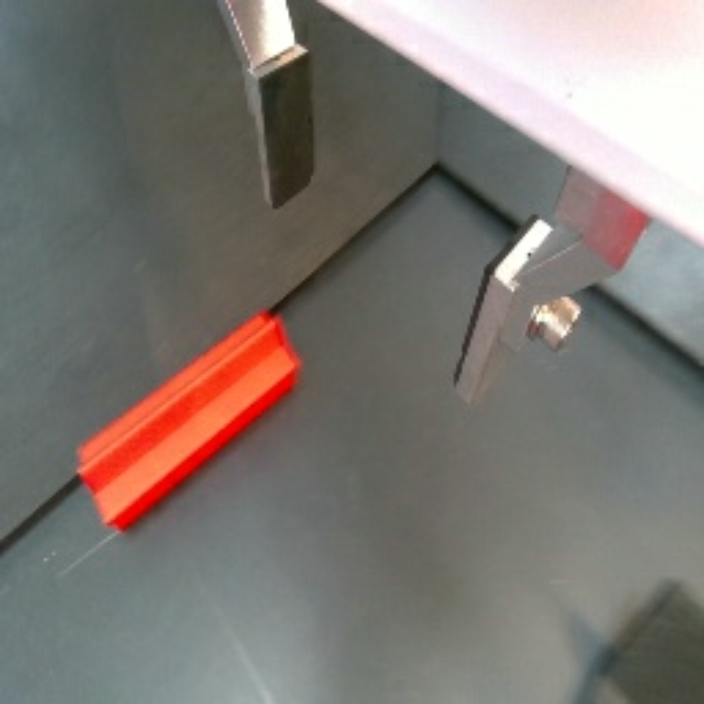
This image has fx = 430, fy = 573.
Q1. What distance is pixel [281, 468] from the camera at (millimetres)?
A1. 217mm

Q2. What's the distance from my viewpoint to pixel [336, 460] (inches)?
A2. 8.6in

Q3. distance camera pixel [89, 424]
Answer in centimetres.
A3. 20.7cm

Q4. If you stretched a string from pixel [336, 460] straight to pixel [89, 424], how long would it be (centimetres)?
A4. 12.1cm

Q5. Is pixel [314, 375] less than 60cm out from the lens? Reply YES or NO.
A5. YES

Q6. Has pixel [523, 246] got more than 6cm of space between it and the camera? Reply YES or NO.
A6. YES

